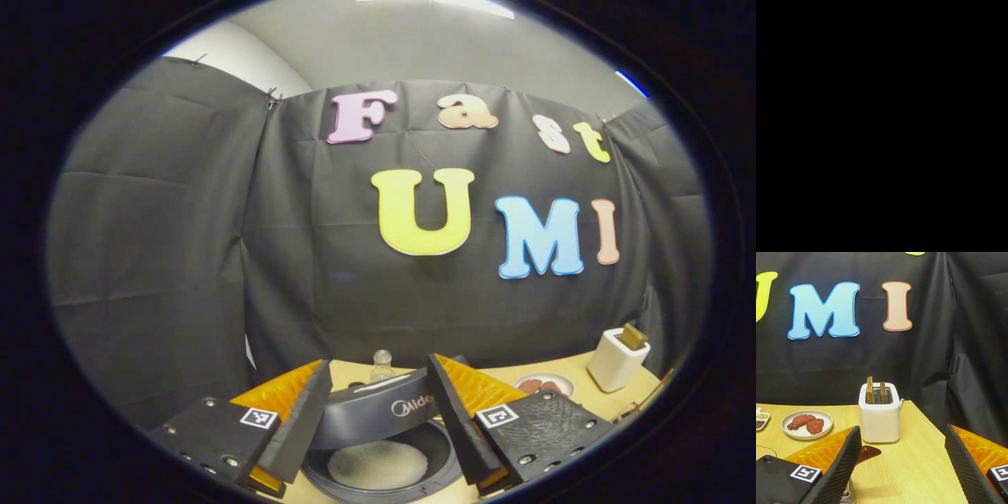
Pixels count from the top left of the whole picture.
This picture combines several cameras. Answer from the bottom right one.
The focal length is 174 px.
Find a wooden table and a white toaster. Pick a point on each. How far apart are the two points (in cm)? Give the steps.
Wooden table: at (907, 482), depth ≈ 32.0 cm
White toaster: at (880, 417), depth ≈ 46.7 cm
Offset in the image plane ≈ 16.9 cm
Depth offset = 46.7 − 32.0 = 14.7 cm
Distance = √(offset in the image plane² + depth offset²) = √(16.9² + 14.7²) = 22.4 cm
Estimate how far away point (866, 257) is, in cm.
81.2
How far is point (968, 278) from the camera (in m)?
0.833
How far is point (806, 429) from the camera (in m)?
0.486
